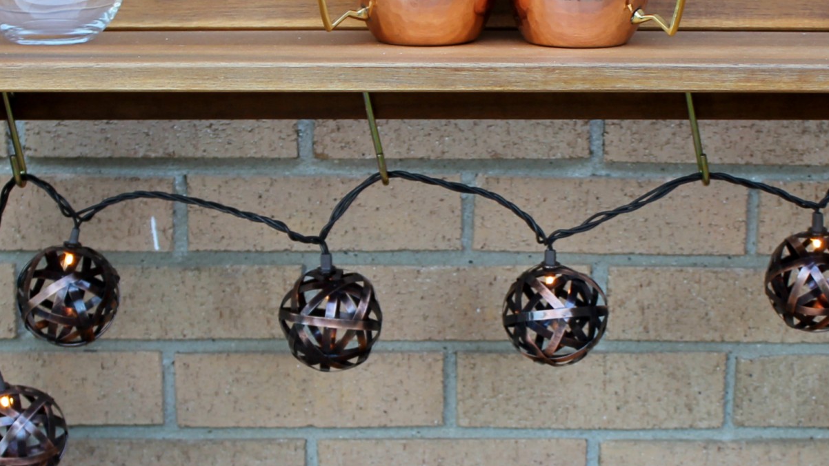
the metal ball lantern at (554, 313) width across	0.06m
the metal ball lantern at (554, 313) camera distance	1.24m
